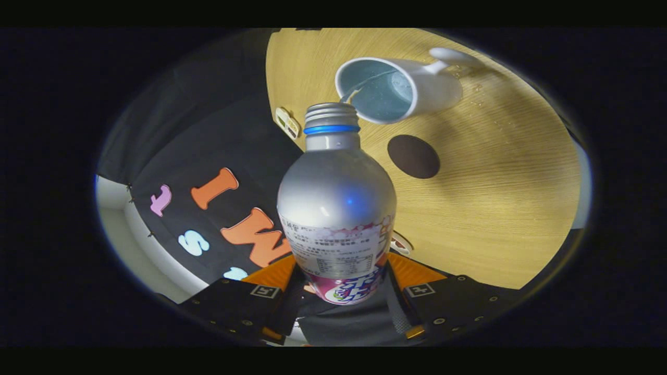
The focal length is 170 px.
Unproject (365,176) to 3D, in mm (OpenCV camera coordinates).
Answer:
(13, -10, 78)

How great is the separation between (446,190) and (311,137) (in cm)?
20.1

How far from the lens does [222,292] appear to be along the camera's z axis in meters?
0.062

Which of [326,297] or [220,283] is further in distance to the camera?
[326,297]

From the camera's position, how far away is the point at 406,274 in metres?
0.095

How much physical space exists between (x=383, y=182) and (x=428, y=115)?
12.8 centimetres

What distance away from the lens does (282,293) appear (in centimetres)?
7.6

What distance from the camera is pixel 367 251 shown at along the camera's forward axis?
84 millimetres

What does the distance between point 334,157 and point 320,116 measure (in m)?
0.025

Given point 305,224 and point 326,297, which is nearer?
point 305,224

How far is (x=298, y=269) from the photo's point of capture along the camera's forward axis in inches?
4.55

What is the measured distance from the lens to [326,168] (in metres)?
0.076

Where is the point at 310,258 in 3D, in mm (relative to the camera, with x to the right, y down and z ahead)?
(-15, 41, 89)

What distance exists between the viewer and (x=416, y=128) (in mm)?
169

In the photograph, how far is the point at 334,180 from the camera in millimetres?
74

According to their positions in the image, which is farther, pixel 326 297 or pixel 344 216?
pixel 326 297

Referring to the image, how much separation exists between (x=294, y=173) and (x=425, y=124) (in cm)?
15.8
